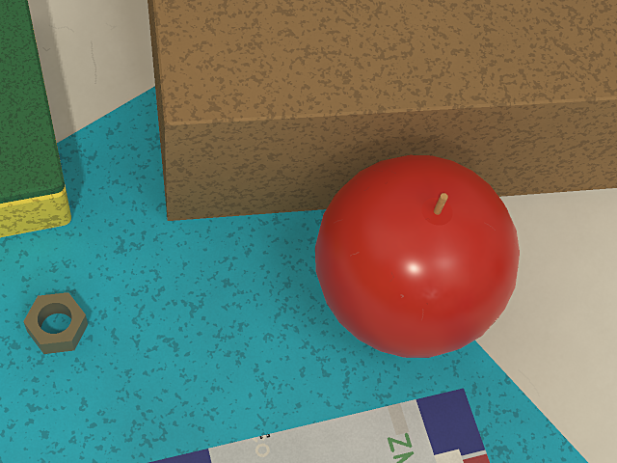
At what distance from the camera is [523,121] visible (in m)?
0.366

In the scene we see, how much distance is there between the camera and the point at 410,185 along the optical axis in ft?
1.110

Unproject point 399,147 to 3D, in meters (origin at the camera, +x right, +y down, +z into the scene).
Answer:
(0.034, -0.031, 0.370)

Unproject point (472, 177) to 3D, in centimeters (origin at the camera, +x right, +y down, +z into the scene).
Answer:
(5.8, -1.9, 34.9)

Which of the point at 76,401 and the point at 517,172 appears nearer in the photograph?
the point at 76,401

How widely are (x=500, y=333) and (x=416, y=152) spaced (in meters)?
0.079

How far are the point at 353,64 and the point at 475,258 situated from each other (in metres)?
0.083

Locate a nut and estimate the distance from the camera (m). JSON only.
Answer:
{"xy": [49, 309], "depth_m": 0.368}

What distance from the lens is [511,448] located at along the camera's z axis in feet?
1.211

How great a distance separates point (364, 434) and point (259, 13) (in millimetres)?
159

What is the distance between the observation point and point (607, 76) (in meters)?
0.365

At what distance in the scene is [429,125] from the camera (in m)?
0.360

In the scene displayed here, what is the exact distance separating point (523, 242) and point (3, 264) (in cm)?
20.9

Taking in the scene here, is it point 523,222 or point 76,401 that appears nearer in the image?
point 76,401

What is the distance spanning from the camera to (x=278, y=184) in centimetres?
38.2

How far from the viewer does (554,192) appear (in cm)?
42.2

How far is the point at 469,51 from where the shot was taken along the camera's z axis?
36.4 cm

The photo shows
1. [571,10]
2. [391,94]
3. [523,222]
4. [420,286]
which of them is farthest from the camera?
[523,222]
